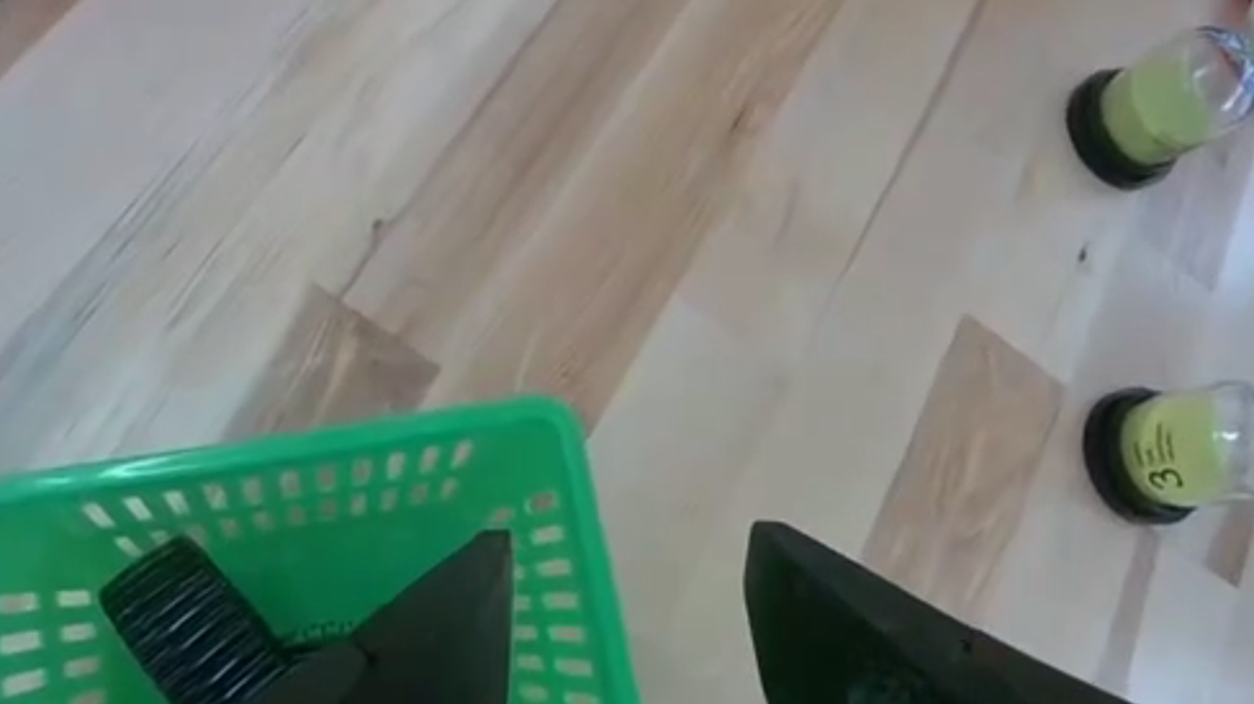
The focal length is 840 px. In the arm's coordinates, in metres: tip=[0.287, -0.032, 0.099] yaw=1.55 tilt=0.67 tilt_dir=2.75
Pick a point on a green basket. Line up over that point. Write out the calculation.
Green basket: at (332, 510)
Where the gripper would land: (486, 601)
Error right in the picture ≈ -0.039 m
Error up in the picture ≈ 0.019 m
Picture right, in the arm's axes = (cos(yaw), sin(yaw)) = (cos(1.55), sin(1.55)) = (0.021, 1.000)
Picture up, in the arm's axes = (-sin(yaw), cos(yaw)) = (-1.000, 0.021)
Move = error right × picture right + error up × picture up = -0.039 × (0.021, 1.000) + 0.019 × (-1.000, 0.021) = (-0.020, -0.039) m
New position = tip + move = (0.287, -0.032) + (-0.020, -0.039) = (0.267, -0.071) m
Length of the move = √((-0.020)² + (-0.039)²) = 0.044 m
Lined up before the move (within 0.02 m)? 0.044 ≥ 0.02, so no
